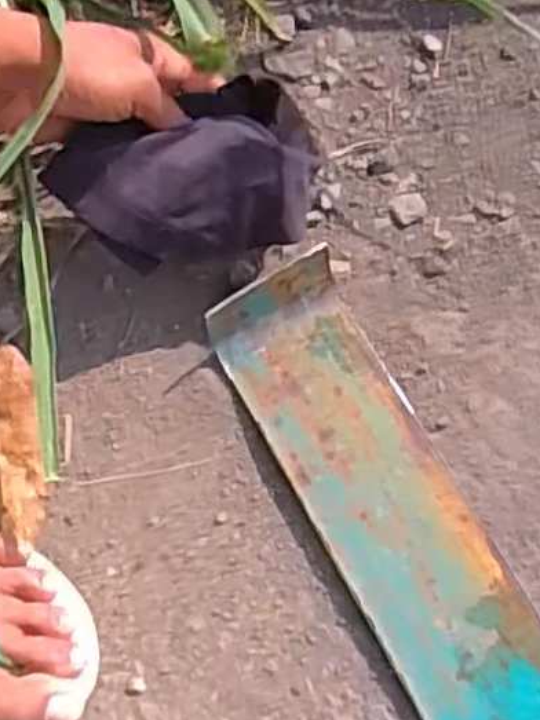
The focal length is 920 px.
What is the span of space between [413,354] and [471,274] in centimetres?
7.0

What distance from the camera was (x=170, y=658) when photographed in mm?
555

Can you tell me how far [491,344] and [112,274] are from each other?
258 millimetres

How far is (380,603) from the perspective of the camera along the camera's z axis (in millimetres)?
545

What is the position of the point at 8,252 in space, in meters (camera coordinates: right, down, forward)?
(-0.172, -0.072, 0.617)

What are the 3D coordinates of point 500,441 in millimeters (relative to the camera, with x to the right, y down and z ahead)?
(147, 52, 576)

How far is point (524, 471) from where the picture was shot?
1.862 ft

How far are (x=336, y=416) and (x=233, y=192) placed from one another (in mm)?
156

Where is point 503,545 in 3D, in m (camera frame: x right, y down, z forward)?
(0.143, 0.114, 0.556)

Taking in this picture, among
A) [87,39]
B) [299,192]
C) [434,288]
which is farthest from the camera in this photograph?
[434,288]

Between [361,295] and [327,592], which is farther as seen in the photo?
[361,295]

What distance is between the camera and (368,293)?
0.618m

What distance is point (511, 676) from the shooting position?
1.716ft

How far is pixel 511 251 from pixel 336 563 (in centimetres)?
24.2

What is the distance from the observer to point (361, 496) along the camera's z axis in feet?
1.854

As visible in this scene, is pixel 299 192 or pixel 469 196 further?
pixel 469 196

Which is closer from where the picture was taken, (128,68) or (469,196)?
(128,68)

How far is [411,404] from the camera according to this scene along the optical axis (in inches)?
23.15

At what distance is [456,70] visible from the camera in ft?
2.170

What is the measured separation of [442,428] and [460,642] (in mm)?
130

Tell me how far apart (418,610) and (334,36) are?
16.03 inches

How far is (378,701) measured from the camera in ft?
1.753

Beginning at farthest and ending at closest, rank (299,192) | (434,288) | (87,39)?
(434,288), (299,192), (87,39)
